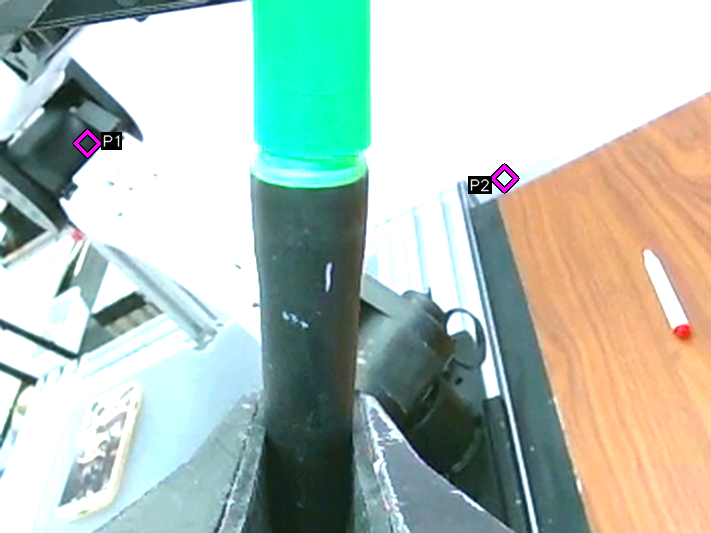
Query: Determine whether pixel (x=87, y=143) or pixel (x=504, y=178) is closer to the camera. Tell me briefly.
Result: Pixel (x=87, y=143) is nearer the lens.
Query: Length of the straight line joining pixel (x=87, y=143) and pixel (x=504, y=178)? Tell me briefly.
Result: Just about 40.2 cm.
